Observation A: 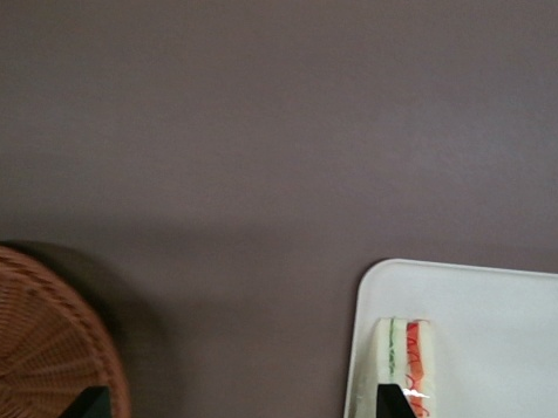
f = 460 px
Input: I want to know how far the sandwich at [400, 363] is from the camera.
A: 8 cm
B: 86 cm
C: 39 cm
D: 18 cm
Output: C
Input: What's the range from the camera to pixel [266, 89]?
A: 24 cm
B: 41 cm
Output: B
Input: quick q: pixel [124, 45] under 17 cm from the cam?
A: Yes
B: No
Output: B
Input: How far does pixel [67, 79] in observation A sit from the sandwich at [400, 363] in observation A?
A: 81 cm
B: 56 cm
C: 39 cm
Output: C
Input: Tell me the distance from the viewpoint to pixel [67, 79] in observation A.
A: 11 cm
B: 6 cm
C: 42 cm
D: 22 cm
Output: C
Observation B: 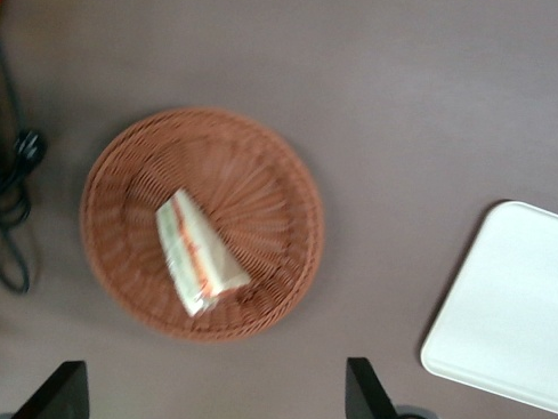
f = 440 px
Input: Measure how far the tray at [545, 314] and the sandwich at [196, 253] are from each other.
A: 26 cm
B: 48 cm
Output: B
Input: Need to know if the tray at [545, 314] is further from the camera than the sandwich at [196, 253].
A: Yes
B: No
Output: A
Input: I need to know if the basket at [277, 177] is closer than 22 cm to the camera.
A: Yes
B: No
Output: B
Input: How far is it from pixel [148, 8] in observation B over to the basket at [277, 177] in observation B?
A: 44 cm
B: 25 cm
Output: B
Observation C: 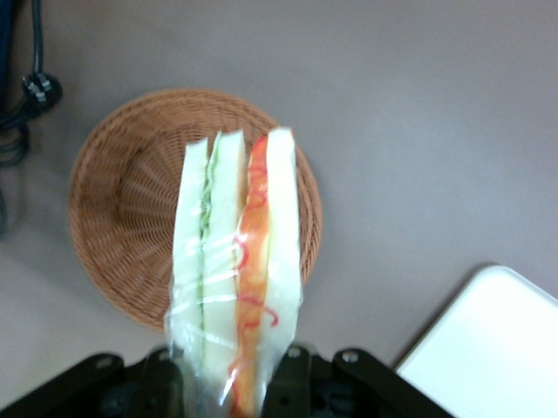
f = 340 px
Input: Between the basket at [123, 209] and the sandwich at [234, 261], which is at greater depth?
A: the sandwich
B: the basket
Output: B
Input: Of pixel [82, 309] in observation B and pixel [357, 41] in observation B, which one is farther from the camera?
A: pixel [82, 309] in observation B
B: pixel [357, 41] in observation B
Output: A
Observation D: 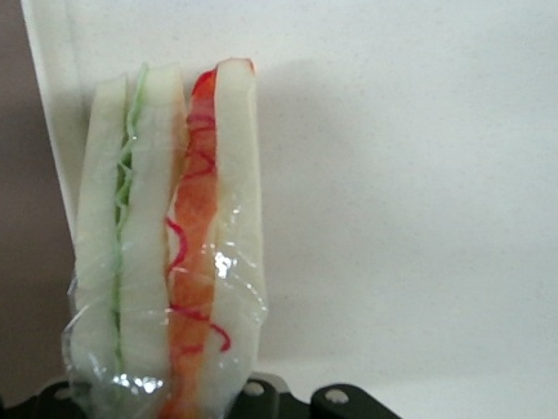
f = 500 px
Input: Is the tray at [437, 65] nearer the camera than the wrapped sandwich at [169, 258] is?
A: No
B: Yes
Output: A
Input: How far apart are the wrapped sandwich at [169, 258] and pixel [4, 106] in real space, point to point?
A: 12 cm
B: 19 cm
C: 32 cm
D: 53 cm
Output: A
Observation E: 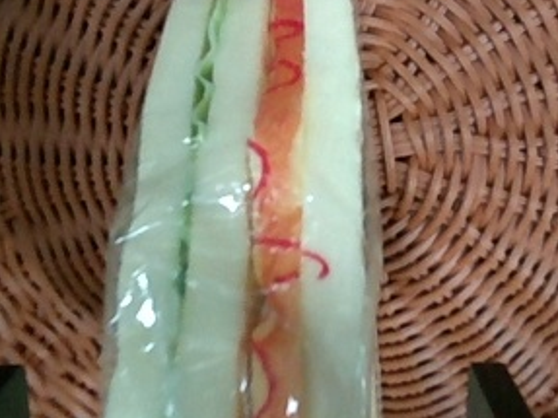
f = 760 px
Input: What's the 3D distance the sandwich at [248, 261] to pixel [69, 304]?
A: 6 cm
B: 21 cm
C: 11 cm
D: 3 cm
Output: C
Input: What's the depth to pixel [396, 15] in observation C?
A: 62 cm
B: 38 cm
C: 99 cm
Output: B
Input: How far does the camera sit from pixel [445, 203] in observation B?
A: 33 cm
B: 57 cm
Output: B
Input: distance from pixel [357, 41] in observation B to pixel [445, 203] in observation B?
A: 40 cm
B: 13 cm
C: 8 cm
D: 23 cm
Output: D
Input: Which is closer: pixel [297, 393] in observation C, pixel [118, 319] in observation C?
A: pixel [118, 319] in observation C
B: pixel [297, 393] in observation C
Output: B
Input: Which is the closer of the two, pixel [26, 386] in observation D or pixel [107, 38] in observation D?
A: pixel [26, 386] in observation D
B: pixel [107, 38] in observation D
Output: B
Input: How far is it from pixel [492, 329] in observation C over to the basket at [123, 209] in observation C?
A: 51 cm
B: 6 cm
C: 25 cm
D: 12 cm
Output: A
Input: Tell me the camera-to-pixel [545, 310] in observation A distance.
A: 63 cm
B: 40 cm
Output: B
